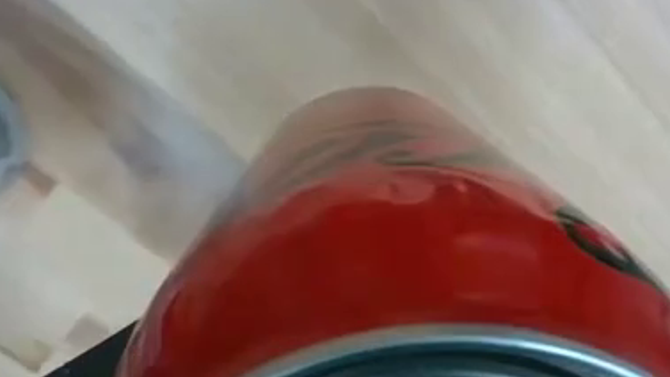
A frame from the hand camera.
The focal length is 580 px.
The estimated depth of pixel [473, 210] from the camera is 6.2 cm.
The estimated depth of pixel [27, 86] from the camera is 23.7 cm.
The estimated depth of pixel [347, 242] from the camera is 6.0 cm.
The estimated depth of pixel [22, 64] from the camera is 23.5 cm.
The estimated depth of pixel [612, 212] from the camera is 21.8 cm.
